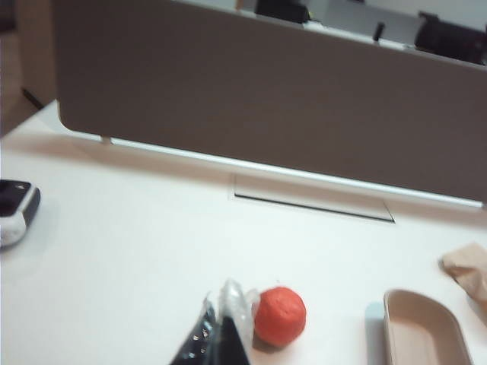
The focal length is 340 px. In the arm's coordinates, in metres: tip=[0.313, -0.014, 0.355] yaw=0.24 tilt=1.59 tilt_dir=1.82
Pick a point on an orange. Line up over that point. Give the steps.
Orange: pixel (279, 316)
Going straight down, the gripper lands: below the picture
Gap right in the picture ≈ 0.090 m
Gap up in the picture ≈ 0.237 m
Picture right, in the arm's axes = (cos(yaw), sin(yaw)) = (cos(0.24), sin(0.24)) = (0.971, 0.238)
Picture up, in the arm's axes = (-sin(yaw), cos(yaw)) = (-0.238, 0.971)
Move = gap right × picture right + gap up × picture up = 0.090 × (0.971, 0.238) + 0.237 × (-0.238, 0.971) = (0.031, 0.252) m
New position = tip + move = (0.313, -0.014) + (0.031, 0.252) = (0.344, 0.238) m
Length of the move = √(0.031² + 0.252²) = 0.254 m
Lined up already (within 0.02 m)? 0.254 ≥ 0.02, so no
